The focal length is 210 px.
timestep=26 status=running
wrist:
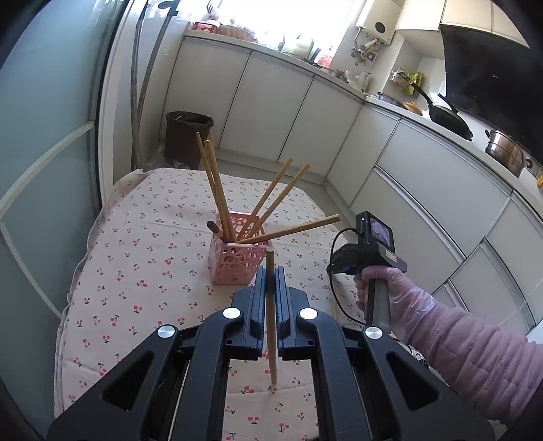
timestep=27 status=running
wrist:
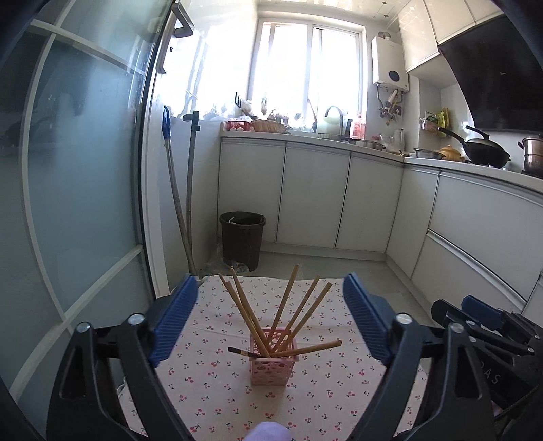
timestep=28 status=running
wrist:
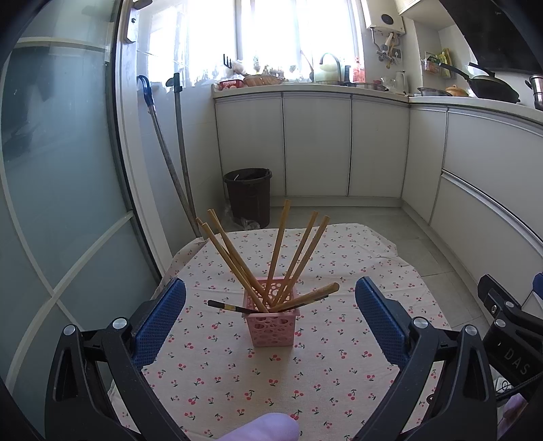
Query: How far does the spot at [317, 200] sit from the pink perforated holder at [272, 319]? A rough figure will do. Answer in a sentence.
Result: The distance is about 1128 mm.
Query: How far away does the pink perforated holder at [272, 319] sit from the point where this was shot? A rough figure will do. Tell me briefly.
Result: Depth: 262 mm.
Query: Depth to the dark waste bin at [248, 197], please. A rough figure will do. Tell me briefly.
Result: Roughly 1036 mm.
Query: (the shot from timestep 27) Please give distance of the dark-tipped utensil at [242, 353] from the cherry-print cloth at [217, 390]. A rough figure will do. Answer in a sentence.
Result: My estimate is 143 mm.
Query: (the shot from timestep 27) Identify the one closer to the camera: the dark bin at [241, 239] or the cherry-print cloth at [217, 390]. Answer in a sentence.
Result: The cherry-print cloth is in front.
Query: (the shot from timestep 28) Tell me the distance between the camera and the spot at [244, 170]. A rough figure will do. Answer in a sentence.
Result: The spot at [244, 170] sits about 1192 mm away.
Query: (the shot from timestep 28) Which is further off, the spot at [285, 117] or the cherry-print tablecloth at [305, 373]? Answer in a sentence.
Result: The spot at [285, 117] is farther.
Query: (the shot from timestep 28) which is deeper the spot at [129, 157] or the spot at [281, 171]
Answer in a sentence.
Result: That's the spot at [281, 171].
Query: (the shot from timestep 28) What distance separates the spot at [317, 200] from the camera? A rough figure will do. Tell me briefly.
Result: Around 1318 mm.
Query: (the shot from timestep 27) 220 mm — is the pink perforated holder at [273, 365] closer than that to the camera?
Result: nope
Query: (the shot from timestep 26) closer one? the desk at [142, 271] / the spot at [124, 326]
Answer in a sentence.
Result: The spot at [124, 326] is the nearer one.
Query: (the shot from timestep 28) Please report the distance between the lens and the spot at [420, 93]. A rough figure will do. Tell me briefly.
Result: 884 mm from the camera.
